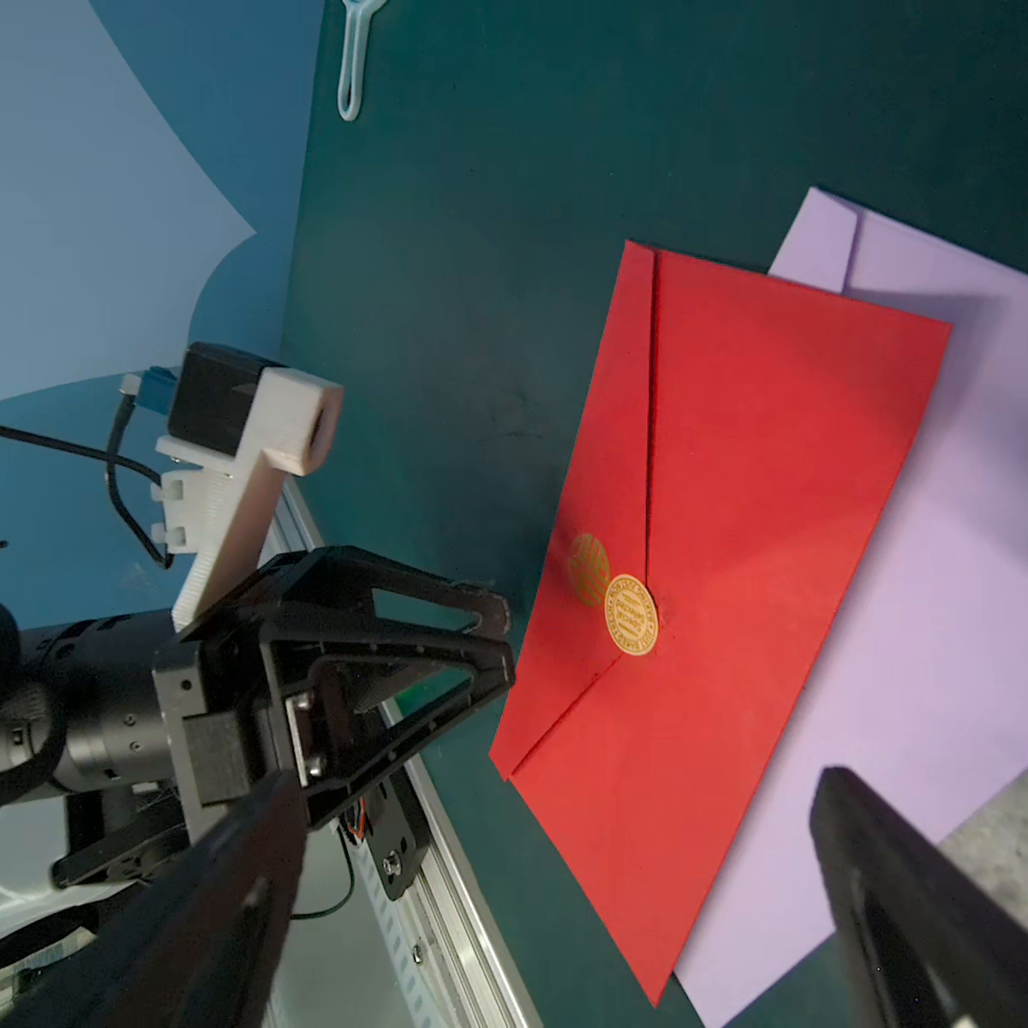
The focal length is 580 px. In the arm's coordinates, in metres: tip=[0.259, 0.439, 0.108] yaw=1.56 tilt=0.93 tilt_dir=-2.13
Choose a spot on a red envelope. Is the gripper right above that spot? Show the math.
Red envelope: at (747, 534)
Going straight down, the gripper lands at: (813, 673)
Gap right in the image ≈ -0.020 m
Gap up in the image ≈ 0.034 m
Image right, in the arm's axes = (cos(yaw), sin(yaw)) = (cos(1.56), sin(1.56)) = (0.011, 1.000)
Image up, in the arm's axes = (-sin(yaw), cos(yaw)) = (-1.000, 0.011)
Move = gap right * image right + gap up * image up = -0.020 * (0.011, 1.000) + 0.034 * (-1.000, 0.011) = (-0.034, -0.020) m
Target = tip + move = (0.259, 0.439) + (-0.034, -0.020) = (0.225, 0.419) m
Length of the move = sqrt((-0.034)^2 + (-0.020)^2) = 0.039 m
Lined up (within 0.02 m)? 0.039 >= 0.02, so no
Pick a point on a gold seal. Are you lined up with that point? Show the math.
Gold seal: at (631, 613)
Going straight down, the gripper lands at: (813, 673)
Gap right in the image ≈ -0.065 m
Gap up in the image ≈ 0.002 m
Image right, in the arm's axes = (cos(yaw), sin(yaw)) = (cos(1.56), sin(1.56)) = (0.011, 1.000)
Image up, in the arm's axes = (-sin(yaw), cos(yaw)) = (-1.000, 0.011)
Move = gap right * image right + gap up * image up = -0.065 * (0.011, 1.000) + 0.002 * (-1.000, 0.011) = (-0.003, -0.065) m
Target = tip + move = (0.259, 0.439) + (-0.003, -0.065) = (0.256, 0.374) m
Length of the move = sqrt((-0.003)^2 + (-0.065)^2) = 0.065 m
Lined up (within 0.02 m)? 0.065 >= 0.02, so no
